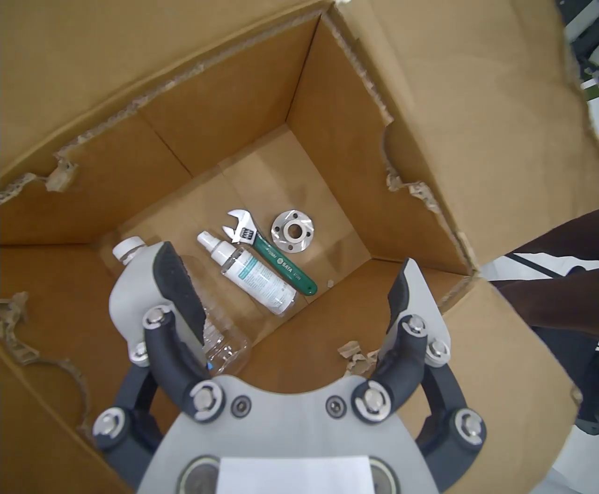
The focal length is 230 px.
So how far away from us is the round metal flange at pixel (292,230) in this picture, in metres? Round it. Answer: about 0.30 m
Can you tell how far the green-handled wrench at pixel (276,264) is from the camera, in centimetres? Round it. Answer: about 29 cm
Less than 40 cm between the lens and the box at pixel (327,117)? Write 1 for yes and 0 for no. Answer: 1
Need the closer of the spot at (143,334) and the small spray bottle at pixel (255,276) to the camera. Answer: the spot at (143,334)
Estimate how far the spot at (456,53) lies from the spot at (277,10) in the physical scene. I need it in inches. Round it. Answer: about 5 in
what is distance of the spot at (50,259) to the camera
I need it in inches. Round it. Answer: about 7 in
